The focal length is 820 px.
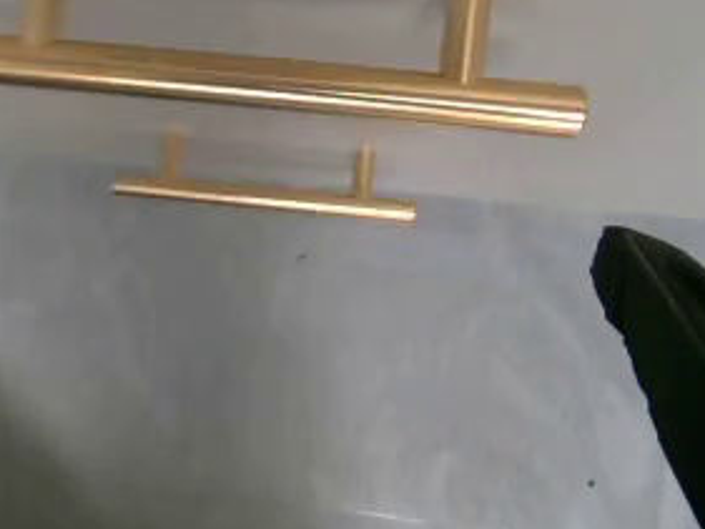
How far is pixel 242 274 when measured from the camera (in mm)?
565

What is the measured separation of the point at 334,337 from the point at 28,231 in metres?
0.225

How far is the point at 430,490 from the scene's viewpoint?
567mm

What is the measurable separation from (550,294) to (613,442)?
106mm

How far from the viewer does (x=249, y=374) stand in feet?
1.835

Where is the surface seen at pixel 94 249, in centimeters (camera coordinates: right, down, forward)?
(-18.0, -1.0, 55.4)

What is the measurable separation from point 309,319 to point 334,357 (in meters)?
0.031

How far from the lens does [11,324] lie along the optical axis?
54.5 cm

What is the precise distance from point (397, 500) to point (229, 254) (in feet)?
0.663

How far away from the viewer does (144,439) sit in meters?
0.551

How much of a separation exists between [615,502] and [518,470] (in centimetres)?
6.7

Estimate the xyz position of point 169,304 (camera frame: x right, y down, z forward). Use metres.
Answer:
(-0.127, 0.028, 0.558)

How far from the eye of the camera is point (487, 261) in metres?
0.582

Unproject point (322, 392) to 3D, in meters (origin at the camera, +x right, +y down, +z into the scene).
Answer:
(-0.022, 0.087, 0.564)

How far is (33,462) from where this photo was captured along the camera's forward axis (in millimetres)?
545

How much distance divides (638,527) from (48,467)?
39.9 centimetres

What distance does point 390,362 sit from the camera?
572mm

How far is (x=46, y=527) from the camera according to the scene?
21.53 inches
